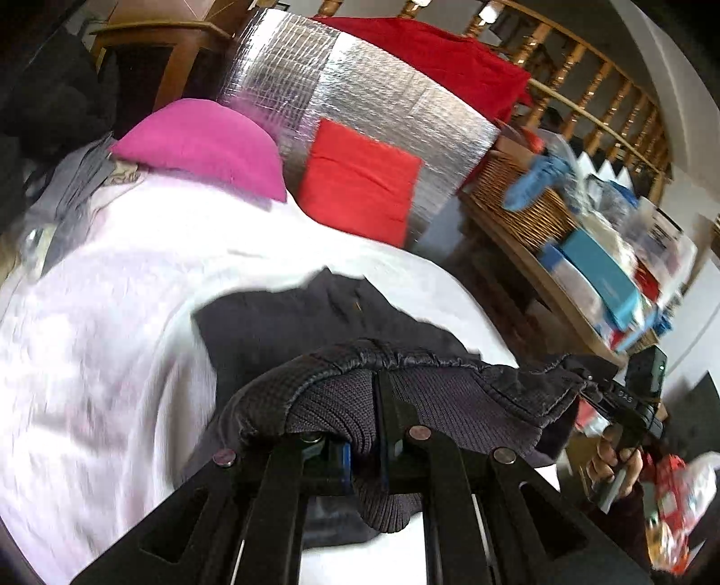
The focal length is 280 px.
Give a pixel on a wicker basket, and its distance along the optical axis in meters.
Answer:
(543,222), 0.711 meters

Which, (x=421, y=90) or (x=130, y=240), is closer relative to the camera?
(x=130, y=240)

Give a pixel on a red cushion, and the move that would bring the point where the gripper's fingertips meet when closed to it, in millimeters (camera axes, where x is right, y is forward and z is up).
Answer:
[360,181], offset (5, 720, 458)

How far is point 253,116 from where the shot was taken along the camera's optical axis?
0.728 m

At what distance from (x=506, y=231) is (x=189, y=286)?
941 millimetres

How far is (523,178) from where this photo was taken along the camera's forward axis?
674 millimetres

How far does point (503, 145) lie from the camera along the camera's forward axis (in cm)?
77.1

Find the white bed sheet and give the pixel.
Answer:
[111, 338]

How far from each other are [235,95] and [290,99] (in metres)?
0.196

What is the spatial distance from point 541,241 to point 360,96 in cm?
78.9

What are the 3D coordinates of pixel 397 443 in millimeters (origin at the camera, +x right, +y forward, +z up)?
(12, 75, -40)

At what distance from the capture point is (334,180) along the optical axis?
2.666 ft

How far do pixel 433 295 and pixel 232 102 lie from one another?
0.915m

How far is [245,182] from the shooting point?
0.501 meters

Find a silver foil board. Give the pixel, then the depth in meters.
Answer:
(360, 86), 0.724 meters

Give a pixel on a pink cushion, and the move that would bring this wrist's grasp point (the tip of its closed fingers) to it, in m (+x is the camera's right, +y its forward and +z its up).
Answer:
(202,143), offset (-0.311, 0.284, 0.364)

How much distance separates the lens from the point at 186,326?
1.081ft

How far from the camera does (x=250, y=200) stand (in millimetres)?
538

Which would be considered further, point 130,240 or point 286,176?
point 286,176

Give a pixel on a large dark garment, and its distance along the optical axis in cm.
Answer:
(324, 316), 45.4 cm

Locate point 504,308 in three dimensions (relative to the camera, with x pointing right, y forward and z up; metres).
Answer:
(0.609, 1.043, 0.002)

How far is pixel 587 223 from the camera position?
0.657 m

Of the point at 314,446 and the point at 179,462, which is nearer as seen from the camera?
the point at 314,446
